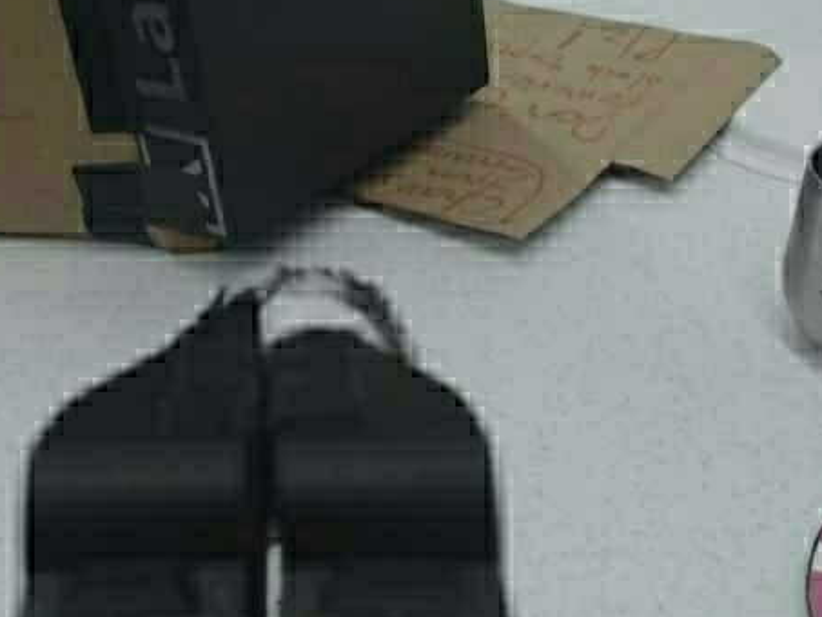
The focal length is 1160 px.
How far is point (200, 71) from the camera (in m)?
0.642
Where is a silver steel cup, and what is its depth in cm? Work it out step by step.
Position in the image: (817, 247)
Edge pixels: (815, 149), (815, 343)
Size in the image = 343 − 149 = 194 px
Physical size ≈ 10.1 cm
Depth = focal length × physical size ÷ size in the image = 1160 × 10.1 ÷ 194 = 60.4 cm
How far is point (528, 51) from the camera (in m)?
0.901
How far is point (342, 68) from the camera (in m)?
0.723
